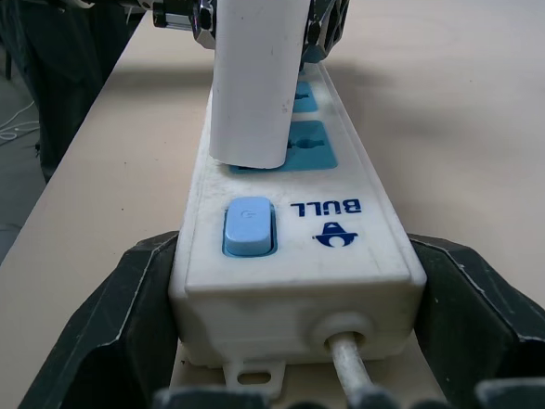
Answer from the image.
From the camera, how far is the charger near <257, 74>? Answer in mm.
86

From where this photo was taken, how far away is the power strip near <293, 255>? Answer in mm.
80

Which is the more distant of point <257, 345> and point <491, 232>?
point <491, 232>

I'm wondering how far the charger near <257, 74> is from the power strip near <293, 255>. Answer in mm.
43

What's the length of the vector from point <491, 232> to point <340, 242>? Answer in mm.
81

